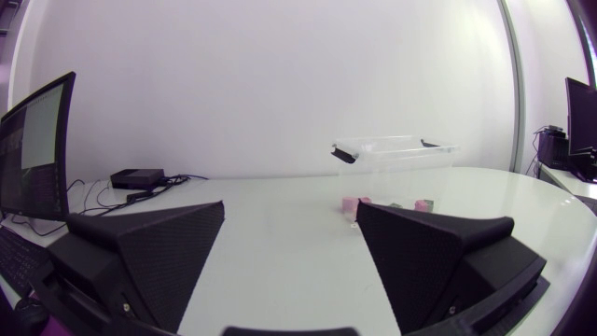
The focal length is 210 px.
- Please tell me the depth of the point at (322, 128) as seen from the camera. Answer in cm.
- ~77.8 centimetres.
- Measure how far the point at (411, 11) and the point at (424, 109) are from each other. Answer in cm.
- ~44.9 centimetres.
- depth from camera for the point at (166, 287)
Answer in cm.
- ~5.2 centimetres.
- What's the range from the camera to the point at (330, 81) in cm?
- ~74.0 centimetres.
